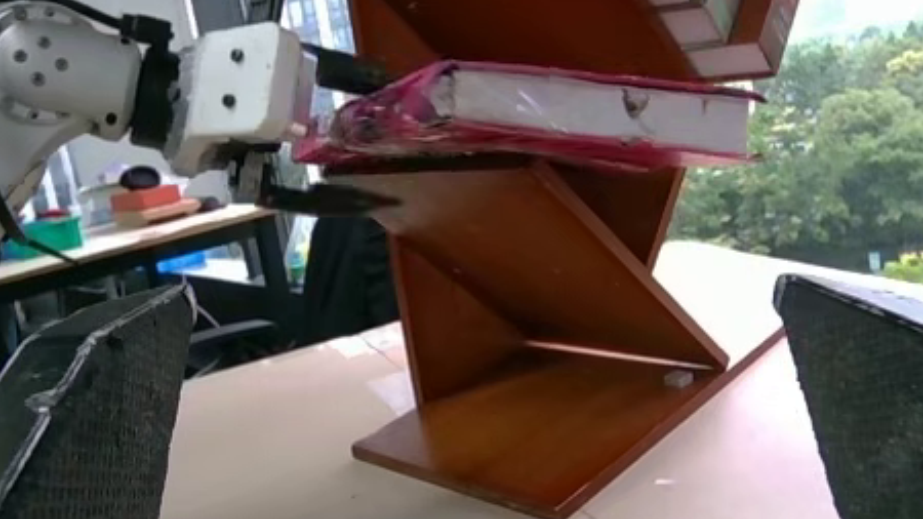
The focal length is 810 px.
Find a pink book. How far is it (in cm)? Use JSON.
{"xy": [452, 109], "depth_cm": 27.9}
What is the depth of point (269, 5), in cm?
35.4
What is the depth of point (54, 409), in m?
0.067
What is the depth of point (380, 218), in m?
0.477
